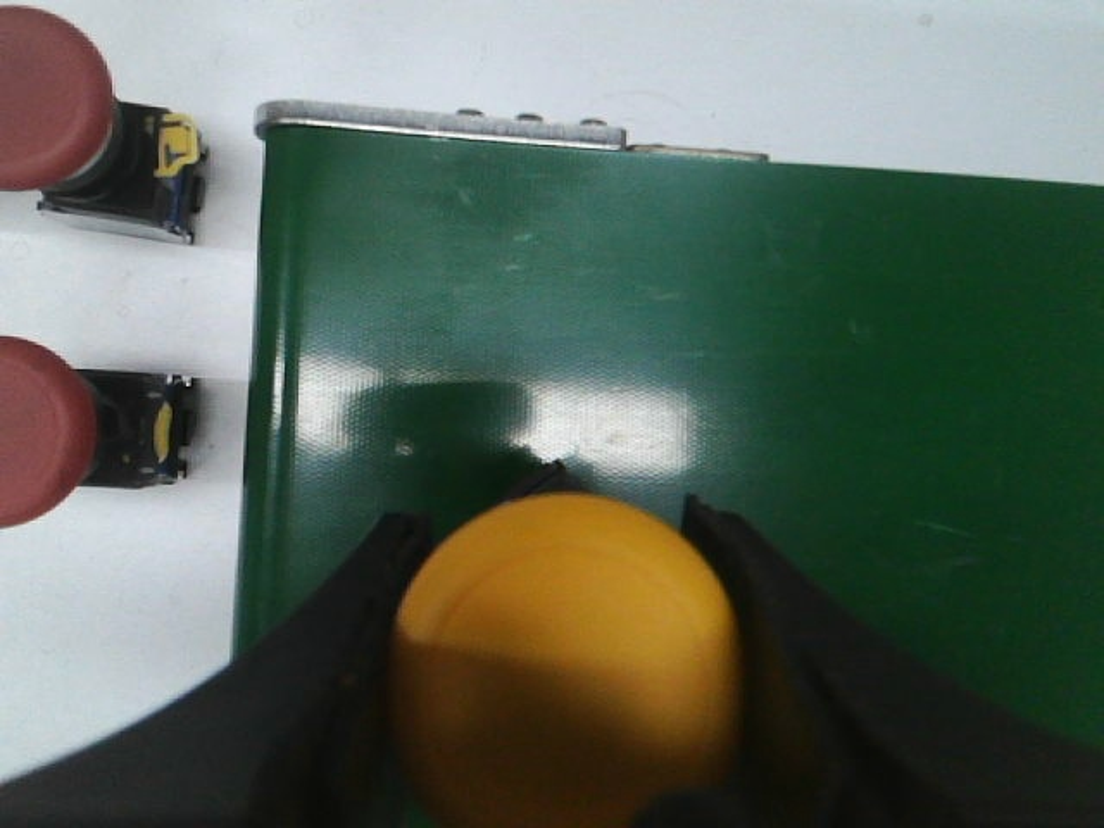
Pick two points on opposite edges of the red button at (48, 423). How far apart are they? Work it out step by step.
Actual size ≈ 3.1 cm
Opposite edges: (48, 351), (48, 509)
Size in pixels = 509 - 351 = 158 px
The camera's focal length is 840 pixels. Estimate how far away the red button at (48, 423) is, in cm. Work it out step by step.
Depth = focal length × actual size / size in pixels = 840 × 3.1 / 158 = 16.5 cm
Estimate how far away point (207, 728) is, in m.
0.07
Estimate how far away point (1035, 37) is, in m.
0.28
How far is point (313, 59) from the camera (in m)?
0.25
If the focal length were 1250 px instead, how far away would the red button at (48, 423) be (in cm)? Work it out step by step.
Depth = focal length × actual size / size in pixels = 1250 × 3.1 / 158 = 24.5 cm
